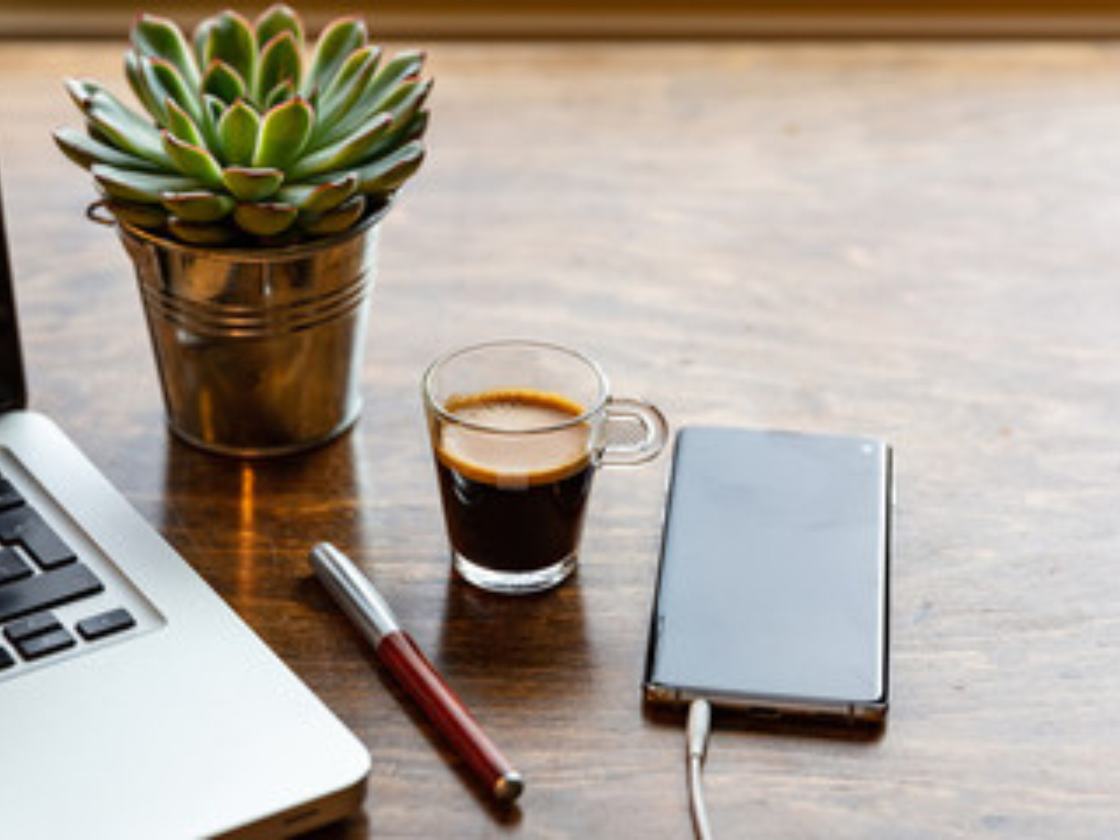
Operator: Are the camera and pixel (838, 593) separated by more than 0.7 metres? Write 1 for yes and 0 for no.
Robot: 1
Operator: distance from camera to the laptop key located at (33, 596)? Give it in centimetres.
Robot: 107.4 centimetres
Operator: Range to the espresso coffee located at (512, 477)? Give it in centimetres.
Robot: 108.8 centimetres
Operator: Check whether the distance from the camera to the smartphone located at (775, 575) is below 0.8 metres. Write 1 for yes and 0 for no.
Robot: 0
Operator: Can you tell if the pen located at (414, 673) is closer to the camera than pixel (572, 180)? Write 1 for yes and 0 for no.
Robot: 1
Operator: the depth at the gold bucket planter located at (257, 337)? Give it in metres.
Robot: 1.150 metres
